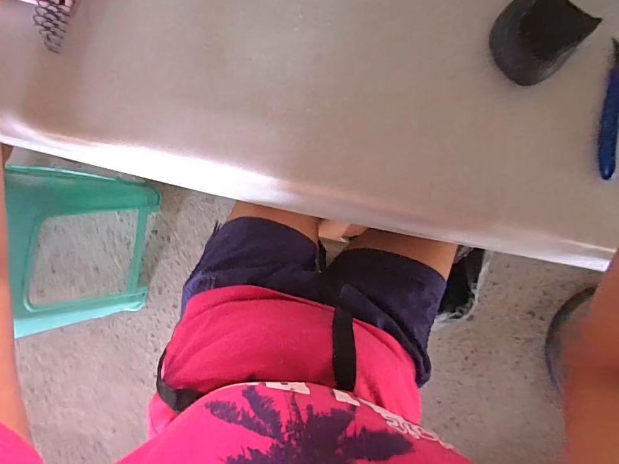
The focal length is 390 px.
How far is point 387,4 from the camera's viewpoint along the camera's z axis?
33.6 centimetres

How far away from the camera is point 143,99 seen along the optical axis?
31.0 cm

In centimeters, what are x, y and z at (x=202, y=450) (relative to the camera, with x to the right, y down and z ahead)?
(-6.3, 12.7, 22.9)

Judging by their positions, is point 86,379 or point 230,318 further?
point 86,379

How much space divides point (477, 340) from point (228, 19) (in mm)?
1118

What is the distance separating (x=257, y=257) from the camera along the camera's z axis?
1.581 feet

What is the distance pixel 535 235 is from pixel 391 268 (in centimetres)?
18.5

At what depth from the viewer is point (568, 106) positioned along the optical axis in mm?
343

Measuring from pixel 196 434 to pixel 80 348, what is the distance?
99.9 cm

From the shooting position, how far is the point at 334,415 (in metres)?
0.27

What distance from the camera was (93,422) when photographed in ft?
3.44

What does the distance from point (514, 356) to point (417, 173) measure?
1037 mm

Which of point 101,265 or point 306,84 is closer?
point 306,84

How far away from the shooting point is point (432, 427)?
1131mm

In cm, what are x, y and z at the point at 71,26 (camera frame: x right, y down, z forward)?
(-20.0, -17.2, 30.3)

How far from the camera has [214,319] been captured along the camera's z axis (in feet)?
1.43

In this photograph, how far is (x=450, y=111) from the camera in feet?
1.09

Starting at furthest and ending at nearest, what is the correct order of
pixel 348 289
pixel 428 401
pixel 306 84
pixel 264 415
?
pixel 428 401
pixel 348 289
pixel 306 84
pixel 264 415

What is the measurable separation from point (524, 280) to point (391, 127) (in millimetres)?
1013

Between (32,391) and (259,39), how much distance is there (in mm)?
1145

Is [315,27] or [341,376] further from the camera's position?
[341,376]

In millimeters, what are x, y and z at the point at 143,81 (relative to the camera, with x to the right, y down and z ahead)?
(-140, -127, 310)

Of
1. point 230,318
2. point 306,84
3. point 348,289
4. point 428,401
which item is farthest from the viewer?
point 428,401
